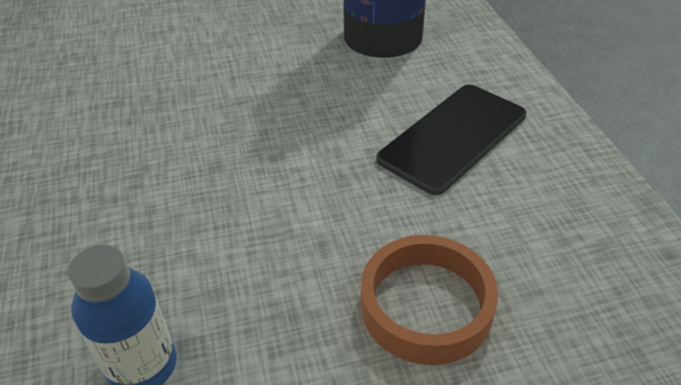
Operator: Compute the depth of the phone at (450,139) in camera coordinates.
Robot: The distance between the lens and the phone at (450,139) is 56.3 cm.
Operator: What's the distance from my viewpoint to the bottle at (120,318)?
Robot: Seen from the camera, the bottle at (120,318) lies at a depth of 35.2 cm.
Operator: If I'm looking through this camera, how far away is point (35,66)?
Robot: As far as I can tell, point (35,66) is 67.3 cm from the camera.
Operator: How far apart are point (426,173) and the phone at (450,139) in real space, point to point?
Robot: A string stretched from point (426,173) to the phone at (450,139) would measure 5.2 cm.
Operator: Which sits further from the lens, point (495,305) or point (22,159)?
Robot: Measured from the camera, the farther of point (22,159) and point (495,305) is point (22,159).
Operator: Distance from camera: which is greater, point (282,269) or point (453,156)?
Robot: Of the two, point (282,269) and point (453,156), the farther is point (453,156).
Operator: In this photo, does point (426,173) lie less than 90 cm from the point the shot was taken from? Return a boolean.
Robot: true
